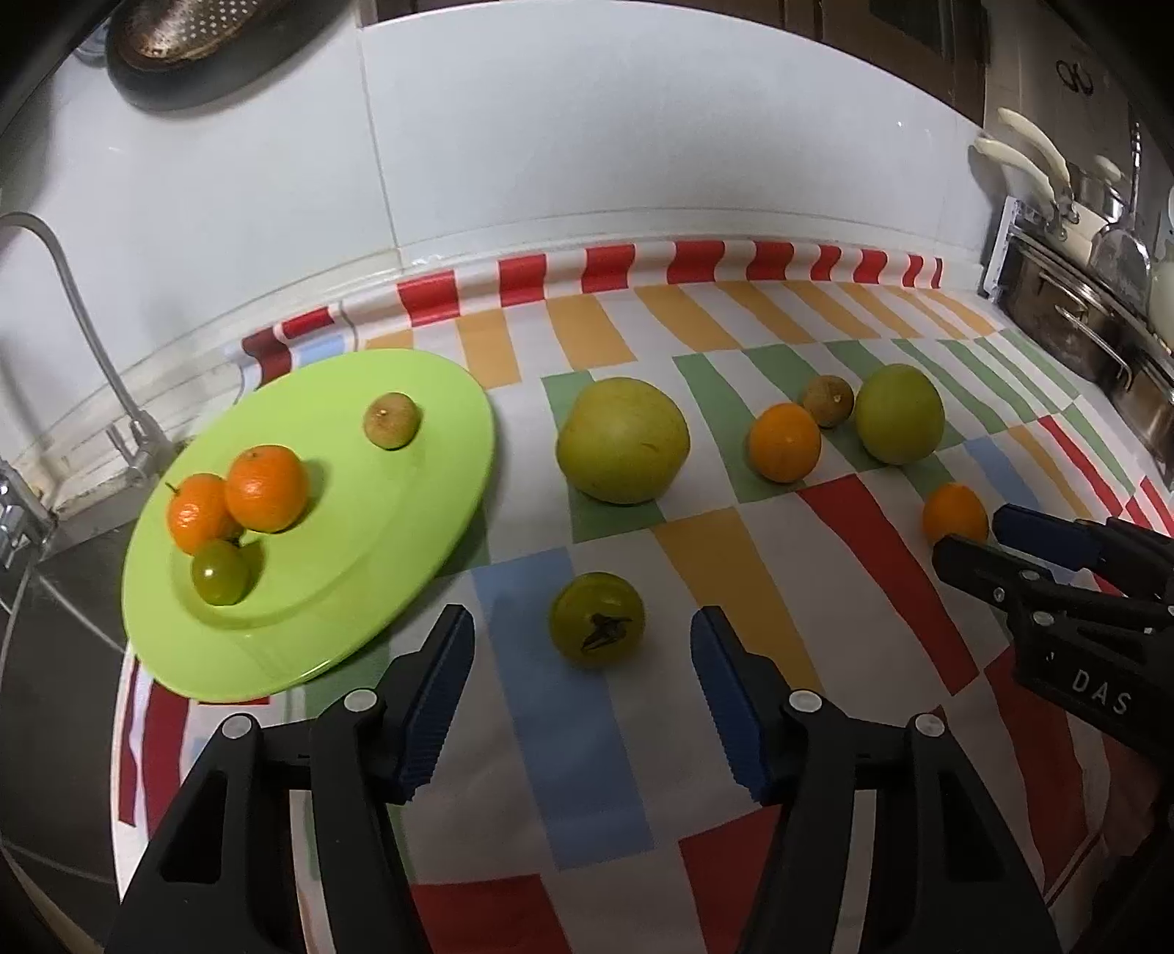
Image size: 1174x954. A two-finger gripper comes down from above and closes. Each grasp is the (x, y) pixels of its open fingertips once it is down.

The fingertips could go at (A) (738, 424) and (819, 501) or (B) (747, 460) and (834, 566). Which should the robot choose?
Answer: A

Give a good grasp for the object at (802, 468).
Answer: [[725, 437], [835, 480]]

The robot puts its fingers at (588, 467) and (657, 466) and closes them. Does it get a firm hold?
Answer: No

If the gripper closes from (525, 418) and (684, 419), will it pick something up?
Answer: No

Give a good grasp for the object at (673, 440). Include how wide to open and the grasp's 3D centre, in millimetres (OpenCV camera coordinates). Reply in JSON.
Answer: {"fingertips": [[534, 465], [712, 470]], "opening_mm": 72, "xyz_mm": [16, -13, 178]}

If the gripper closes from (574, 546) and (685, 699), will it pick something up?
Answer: Yes

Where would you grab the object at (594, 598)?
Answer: [[517, 636], [677, 628]]

